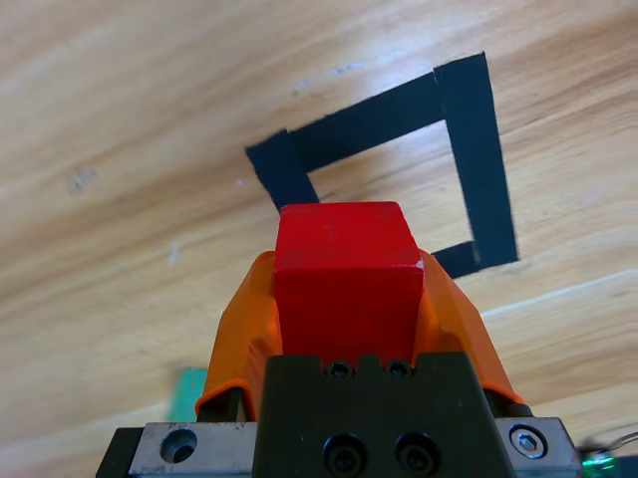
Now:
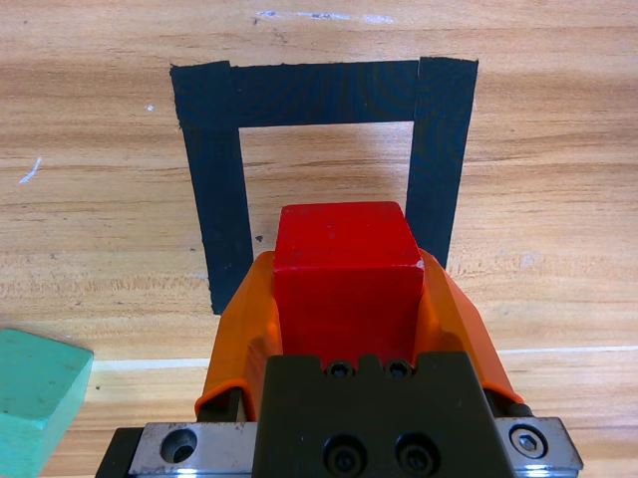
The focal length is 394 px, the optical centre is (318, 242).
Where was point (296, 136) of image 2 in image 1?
[353, 164]
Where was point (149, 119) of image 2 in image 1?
[241, 190]
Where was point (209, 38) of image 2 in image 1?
[267, 118]
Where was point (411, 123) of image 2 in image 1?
[442, 122]
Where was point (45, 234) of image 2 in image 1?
[193, 295]
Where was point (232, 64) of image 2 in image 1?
[288, 130]
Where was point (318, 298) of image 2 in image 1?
moved
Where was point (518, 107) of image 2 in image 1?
[534, 73]
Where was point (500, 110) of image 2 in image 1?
[518, 82]
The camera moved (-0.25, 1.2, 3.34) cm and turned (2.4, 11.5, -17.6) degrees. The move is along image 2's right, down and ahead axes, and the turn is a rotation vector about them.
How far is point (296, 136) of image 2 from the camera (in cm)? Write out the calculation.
Match in image 1: (353, 164)
Lens distortion: small
Without the rotation = (353, 164) rotated by (-2.4, -11.5, 17.6) degrees = (294, 183)
Parallax in y = 183 - 136 = 47 px
Pixels from centre = 183 - 242 = -59 px
Depth = (focal length * move down - pixels from centre * move ahead) / parallax = (394 * 1.2 - (-59) * 3.34) / 47 = (472.8 - (-197.06)) / 47 = 669.86 / 47 = 14.3 cm
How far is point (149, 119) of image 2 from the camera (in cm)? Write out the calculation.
Match in image 1: (241, 190)
Lens distortion: small
Without the rotation = (241, 190) rotated by (-2.4, -11.5, 17.6) degrees = (175, 170)
Parallax in y = 170 - 119 = 51 px
Pixels from centre = 170 - 242 = -72 px
Depth = (focal length * move down - pixels from centre * move ahead) / parallax = (394 * 1.2 - (-72) * 3.34) / 51 = (472.8 - (-240.48)) / 51 = 713.28 / 51 = 14.0 cm
